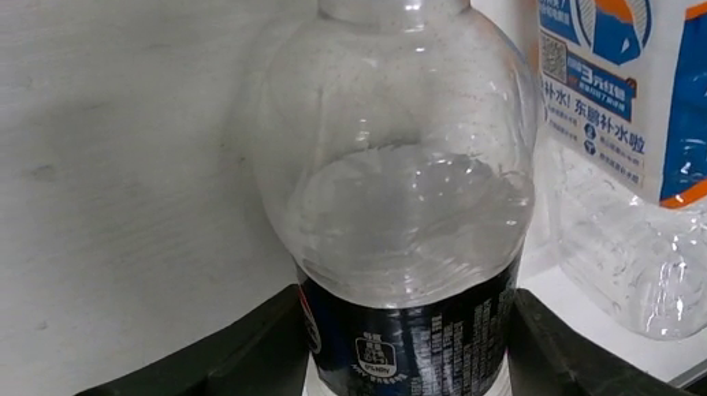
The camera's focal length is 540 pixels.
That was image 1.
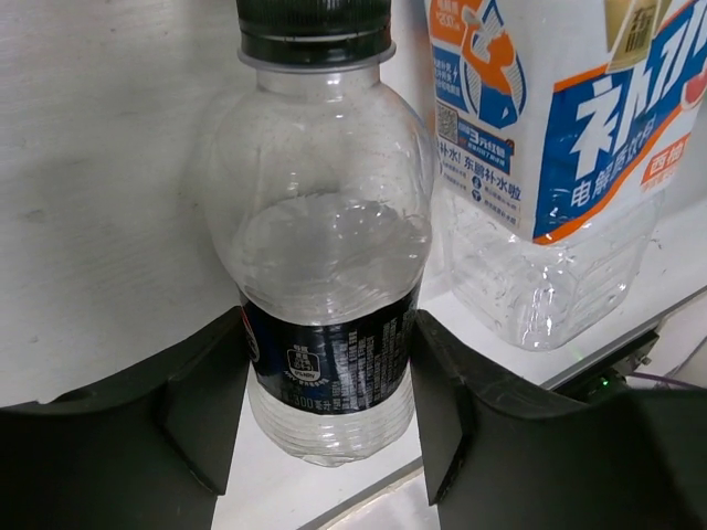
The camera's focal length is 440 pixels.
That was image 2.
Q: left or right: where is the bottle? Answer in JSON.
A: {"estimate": "right"}
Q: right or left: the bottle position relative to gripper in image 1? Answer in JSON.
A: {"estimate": "right"}
